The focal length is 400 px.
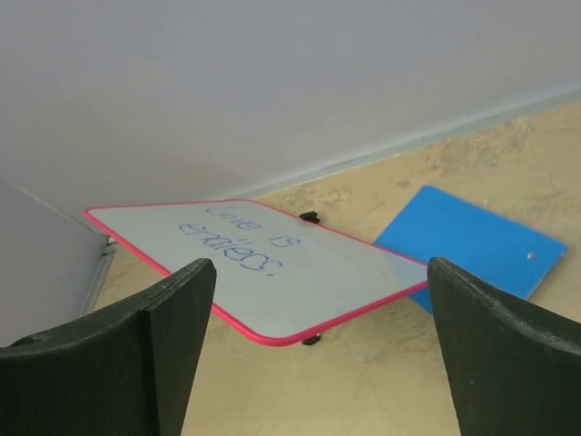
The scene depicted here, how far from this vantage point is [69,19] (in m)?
0.57

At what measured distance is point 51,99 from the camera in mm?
696

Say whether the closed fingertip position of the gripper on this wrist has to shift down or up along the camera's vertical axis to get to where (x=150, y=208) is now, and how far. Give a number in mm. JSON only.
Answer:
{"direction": "up", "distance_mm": 32}

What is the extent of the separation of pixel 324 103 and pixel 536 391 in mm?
620

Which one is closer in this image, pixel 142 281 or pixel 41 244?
pixel 142 281

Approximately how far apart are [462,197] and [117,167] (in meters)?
0.67

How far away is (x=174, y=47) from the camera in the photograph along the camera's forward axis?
1.945 ft

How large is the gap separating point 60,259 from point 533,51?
102.9 centimetres

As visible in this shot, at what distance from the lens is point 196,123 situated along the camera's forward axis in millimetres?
712

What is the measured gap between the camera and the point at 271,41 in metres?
0.57

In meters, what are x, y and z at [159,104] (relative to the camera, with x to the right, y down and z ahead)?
(-0.219, -0.190, 0.686)

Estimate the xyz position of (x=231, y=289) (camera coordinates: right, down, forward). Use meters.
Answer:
(-0.054, 0.066, 0.371)

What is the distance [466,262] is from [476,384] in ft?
1.42

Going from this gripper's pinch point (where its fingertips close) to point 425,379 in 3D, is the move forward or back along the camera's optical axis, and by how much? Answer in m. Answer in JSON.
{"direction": "forward", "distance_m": 0.306}

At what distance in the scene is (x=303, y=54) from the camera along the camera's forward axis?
1.902 ft

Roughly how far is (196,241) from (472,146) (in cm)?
44.2

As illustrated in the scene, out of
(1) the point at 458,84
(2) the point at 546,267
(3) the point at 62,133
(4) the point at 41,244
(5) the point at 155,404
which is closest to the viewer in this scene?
(5) the point at 155,404

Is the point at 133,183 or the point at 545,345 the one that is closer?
the point at 545,345

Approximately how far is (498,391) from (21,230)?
1028 millimetres

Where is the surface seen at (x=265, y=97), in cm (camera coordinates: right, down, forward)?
(-3.9, -19.6, 65.2)

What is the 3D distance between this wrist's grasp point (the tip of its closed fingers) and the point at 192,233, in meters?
0.40

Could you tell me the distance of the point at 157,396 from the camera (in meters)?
0.10

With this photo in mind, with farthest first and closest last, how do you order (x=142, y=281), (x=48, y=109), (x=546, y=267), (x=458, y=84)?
(x=142, y=281)
(x=48, y=109)
(x=458, y=84)
(x=546, y=267)

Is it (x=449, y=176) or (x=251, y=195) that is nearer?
(x=449, y=176)

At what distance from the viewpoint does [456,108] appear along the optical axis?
0.63 metres

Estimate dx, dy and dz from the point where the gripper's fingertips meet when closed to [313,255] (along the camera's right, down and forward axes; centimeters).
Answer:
(1.9, 3.0, 35.3)

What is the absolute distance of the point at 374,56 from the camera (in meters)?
0.57
